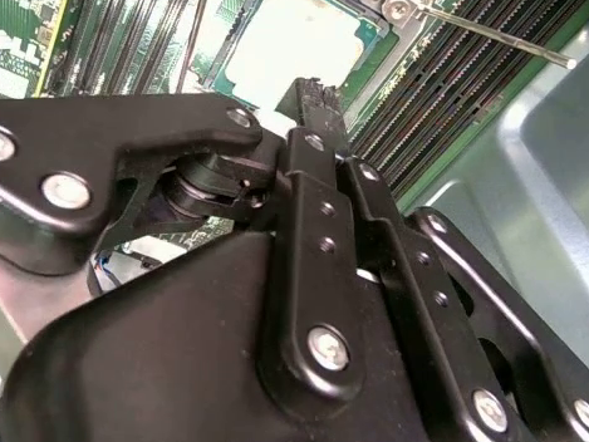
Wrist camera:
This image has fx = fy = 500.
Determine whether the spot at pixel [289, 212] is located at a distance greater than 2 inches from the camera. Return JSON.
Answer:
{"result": true}
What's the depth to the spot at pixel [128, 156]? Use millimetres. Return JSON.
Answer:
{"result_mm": 88}
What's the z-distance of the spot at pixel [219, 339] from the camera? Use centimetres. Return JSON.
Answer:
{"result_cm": 6.9}
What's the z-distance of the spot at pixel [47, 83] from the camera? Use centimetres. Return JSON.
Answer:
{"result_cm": 17.6}
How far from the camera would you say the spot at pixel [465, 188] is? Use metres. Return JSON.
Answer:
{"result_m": 0.223}
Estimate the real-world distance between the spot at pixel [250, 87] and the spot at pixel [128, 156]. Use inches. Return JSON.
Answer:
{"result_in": 4.6}
